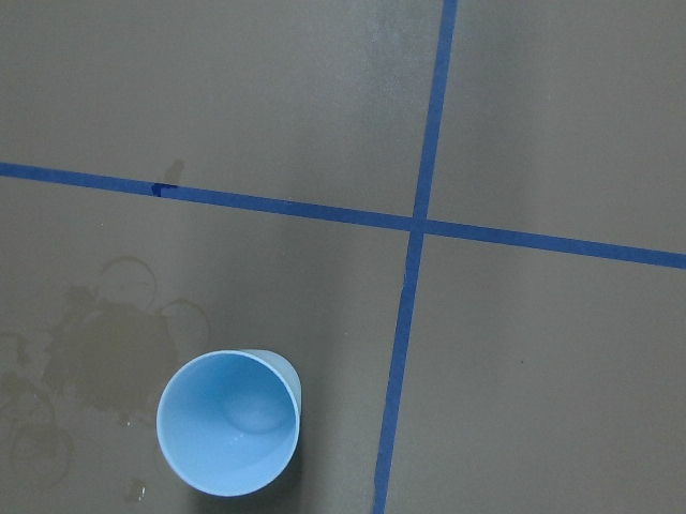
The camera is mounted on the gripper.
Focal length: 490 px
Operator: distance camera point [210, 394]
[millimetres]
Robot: 324
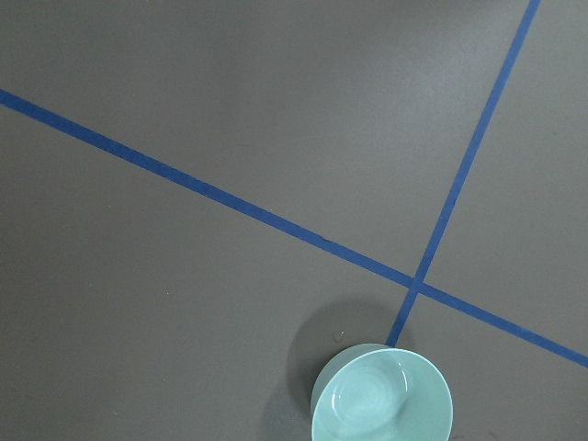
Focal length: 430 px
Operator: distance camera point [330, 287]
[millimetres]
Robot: 368
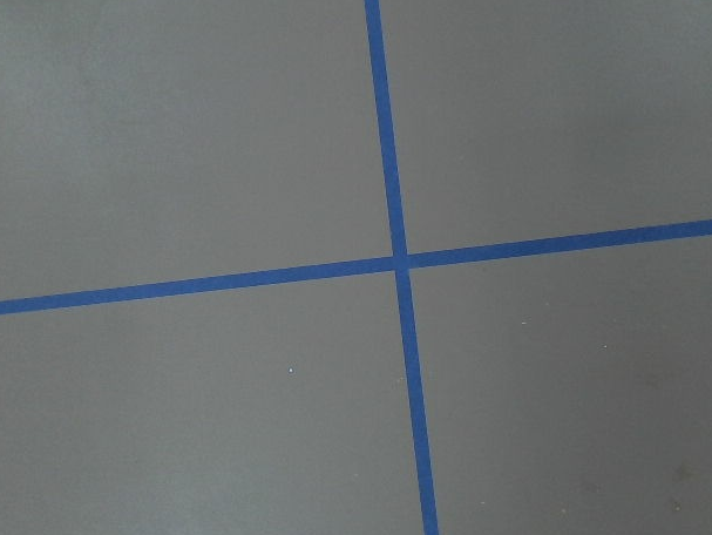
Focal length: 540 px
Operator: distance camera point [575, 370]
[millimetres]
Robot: 369
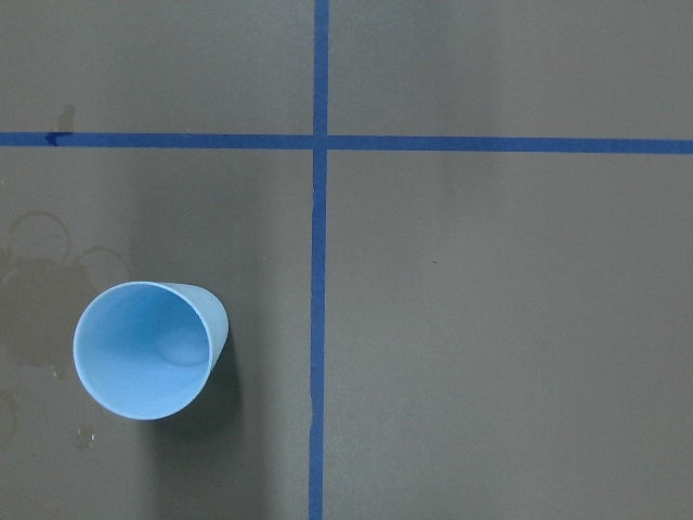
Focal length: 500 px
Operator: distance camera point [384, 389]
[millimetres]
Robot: 359
